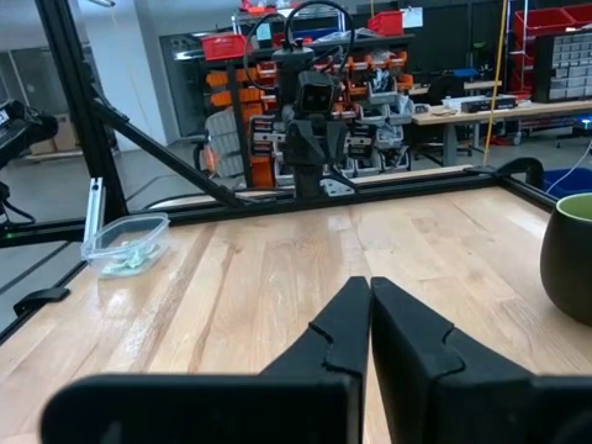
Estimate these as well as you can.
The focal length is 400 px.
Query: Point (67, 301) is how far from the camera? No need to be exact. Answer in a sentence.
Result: Seen from the camera, point (67, 301) lies at a depth of 520 millimeters.
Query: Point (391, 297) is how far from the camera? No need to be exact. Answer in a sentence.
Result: Seen from the camera, point (391, 297) lies at a depth of 87 millimeters.
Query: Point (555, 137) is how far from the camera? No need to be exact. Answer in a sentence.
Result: Seen from the camera, point (555, 137) lies at a depth of 3435 millimeters.
